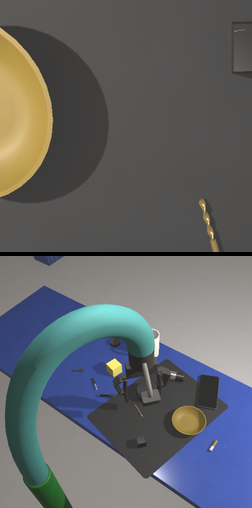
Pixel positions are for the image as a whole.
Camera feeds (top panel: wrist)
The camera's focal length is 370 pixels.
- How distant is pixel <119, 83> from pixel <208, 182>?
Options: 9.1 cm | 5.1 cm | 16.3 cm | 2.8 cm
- 9.1 cm
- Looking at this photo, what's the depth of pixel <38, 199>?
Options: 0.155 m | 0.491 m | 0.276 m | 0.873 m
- 0.276 m
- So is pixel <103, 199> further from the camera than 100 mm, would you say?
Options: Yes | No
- Yes
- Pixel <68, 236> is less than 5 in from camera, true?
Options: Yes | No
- No
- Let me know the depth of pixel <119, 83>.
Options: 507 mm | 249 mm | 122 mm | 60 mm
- 249 mm
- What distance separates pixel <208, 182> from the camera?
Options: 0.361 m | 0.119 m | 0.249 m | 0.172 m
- 0.249 m
